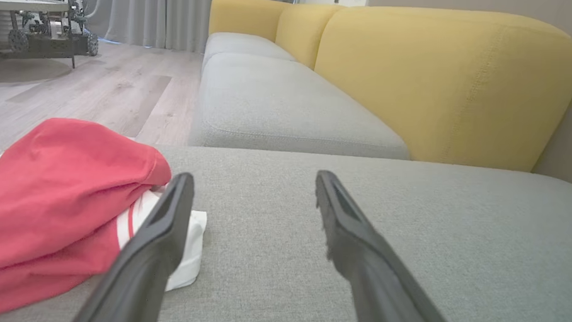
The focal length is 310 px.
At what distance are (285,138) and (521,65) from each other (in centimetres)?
52.5

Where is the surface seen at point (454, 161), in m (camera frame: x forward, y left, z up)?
(0.783, -0.398, 0.001)

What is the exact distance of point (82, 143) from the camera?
0.272 meters

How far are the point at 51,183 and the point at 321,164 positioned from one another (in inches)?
14.72

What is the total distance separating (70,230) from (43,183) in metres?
0.049

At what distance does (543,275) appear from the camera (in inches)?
14.61

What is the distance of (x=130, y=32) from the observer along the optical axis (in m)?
3.001

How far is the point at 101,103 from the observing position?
1501 mm

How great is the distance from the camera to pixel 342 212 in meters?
0.086

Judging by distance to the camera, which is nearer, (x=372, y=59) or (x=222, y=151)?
(x=222, y=151)

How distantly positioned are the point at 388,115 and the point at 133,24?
3.072 meters

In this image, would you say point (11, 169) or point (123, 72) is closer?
point (11, 169)

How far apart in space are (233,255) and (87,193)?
14.3 cm

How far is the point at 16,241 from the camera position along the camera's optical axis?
209mm

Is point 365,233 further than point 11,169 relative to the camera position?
No

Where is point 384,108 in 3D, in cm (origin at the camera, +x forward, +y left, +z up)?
(97.3, -29.7, 16.4)

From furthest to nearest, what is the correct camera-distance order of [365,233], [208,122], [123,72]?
1. [123,72]
2. [208,122]
3. [365,233]

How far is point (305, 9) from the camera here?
1.868 meters

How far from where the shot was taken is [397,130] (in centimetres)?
90.7

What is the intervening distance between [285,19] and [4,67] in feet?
6.396

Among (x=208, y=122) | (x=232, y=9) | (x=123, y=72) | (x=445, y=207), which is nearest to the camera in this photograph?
(x=445, y=207)

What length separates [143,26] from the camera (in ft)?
9.851

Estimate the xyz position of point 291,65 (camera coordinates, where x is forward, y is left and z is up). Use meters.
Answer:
(1.409, -0.022, 0.445)
